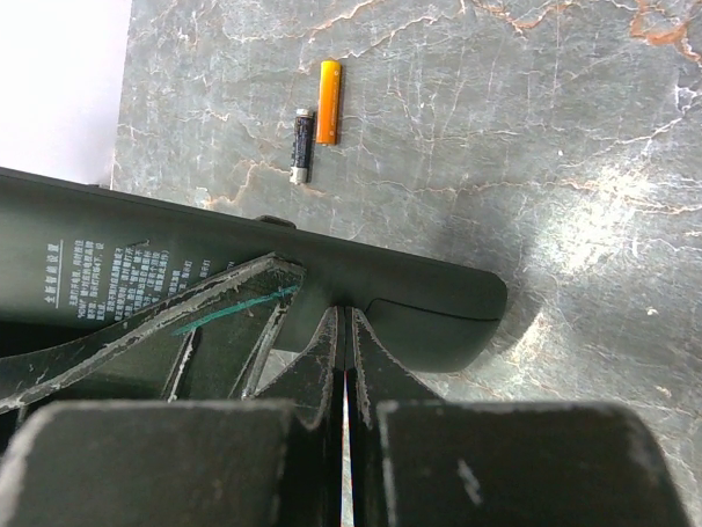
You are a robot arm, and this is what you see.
Question: Depth estimate for pixel column 169, row 324, please. Tell me briefly.
Answer: About 12.4 centimeters from the camera.

Question: Does pixel column 338, row 206 lie farther from the camera than pixel column 348, row 322?
Answer: Yes

Question: Give the depth of pixel column 308, row 102 relative to the camera. Tell me briefly.
Answer: That's 26.3 centimeters.

Question: Need to know how much deeper pixel column 636, row 182 is than pixel column 293, row 392. Tell me briefly.
Answer: Pixel column 636, row 182 is 6.6 centimeters farther back.

